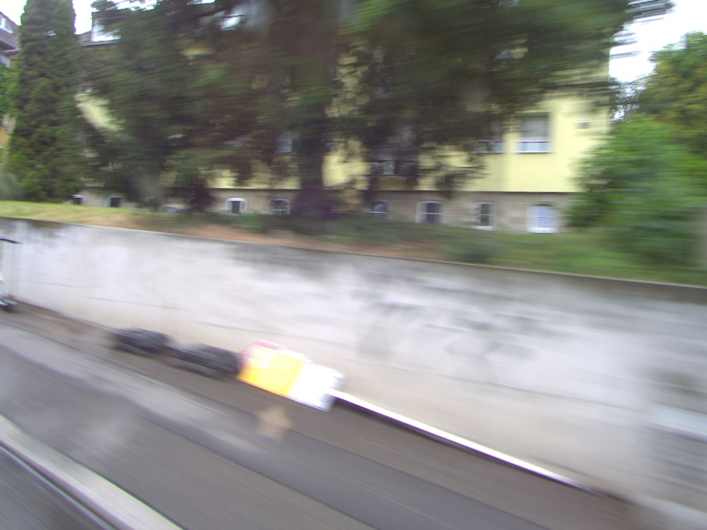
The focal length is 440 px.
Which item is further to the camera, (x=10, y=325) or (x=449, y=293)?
(x=10, y=325)

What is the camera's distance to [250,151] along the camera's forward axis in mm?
6773

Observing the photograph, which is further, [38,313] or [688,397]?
[38,313]

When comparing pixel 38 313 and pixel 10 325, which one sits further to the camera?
pixel 38 313

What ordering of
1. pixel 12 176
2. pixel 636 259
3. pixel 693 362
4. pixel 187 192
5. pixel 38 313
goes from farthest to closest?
pixel 12 176, pixel 38 313, pixel 187 192, pixel 636 259, pixel 693 362

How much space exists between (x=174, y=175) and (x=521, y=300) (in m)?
5.86

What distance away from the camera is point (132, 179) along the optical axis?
6632mm

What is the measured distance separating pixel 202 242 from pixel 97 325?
8.54 ft

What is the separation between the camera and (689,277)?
493 cm

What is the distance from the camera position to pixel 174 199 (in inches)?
268

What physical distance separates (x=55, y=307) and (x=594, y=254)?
8.49 meters

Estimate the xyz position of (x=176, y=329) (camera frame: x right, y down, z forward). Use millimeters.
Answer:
(-2365, 835, 5866)

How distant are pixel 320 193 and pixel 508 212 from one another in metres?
8.41

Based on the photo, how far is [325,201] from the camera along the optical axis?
978 centimetres

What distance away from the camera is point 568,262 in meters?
5.21

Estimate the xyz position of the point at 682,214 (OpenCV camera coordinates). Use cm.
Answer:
(435, -64, 570)

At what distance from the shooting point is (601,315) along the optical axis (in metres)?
3.25

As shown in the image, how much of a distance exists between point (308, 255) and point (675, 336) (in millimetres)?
3343

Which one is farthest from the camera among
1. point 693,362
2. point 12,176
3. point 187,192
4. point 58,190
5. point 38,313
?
point 58,190

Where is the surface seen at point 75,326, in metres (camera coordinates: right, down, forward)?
(-4.25, 0.90, 6.73)

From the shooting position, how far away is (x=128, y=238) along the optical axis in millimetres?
6577

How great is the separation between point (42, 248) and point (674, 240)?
9.80 meters

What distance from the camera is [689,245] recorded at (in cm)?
510
